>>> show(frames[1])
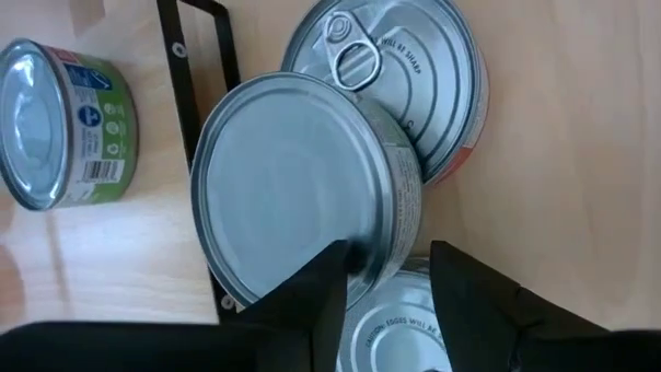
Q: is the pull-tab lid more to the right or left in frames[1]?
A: Left.
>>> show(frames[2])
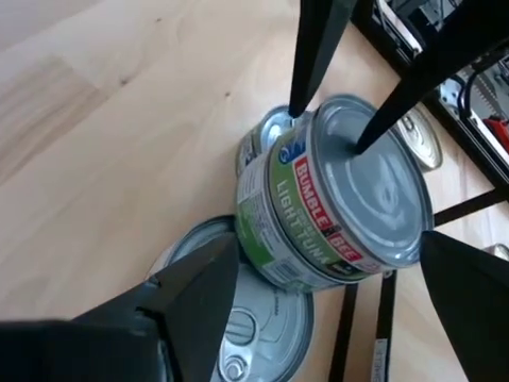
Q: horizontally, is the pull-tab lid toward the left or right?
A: Right.
